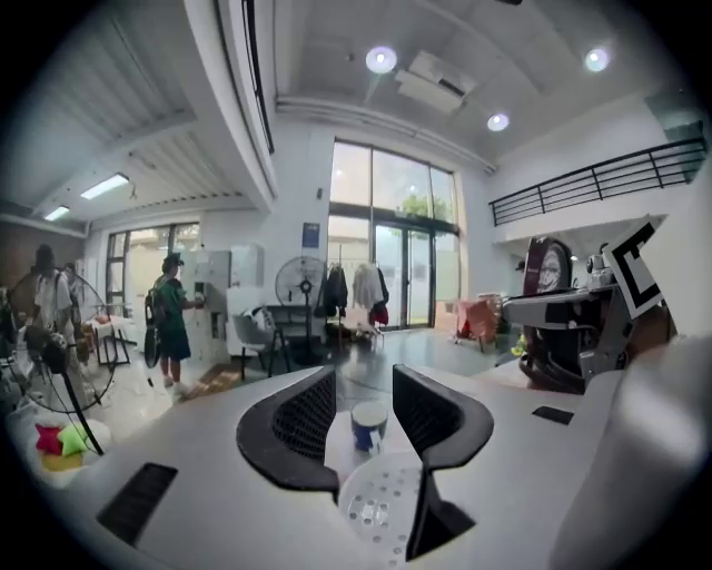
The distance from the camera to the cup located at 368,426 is 0.8 feet.
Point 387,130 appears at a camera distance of 10.4 feet.
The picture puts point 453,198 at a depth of 13.6 feet.
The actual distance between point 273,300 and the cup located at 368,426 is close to 9.2 feet.
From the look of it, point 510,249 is 14.2 feet from the camera.
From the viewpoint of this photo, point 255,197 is 6.9 feet away.
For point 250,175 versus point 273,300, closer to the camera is point 250,175.
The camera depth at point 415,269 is 12.3 feet.
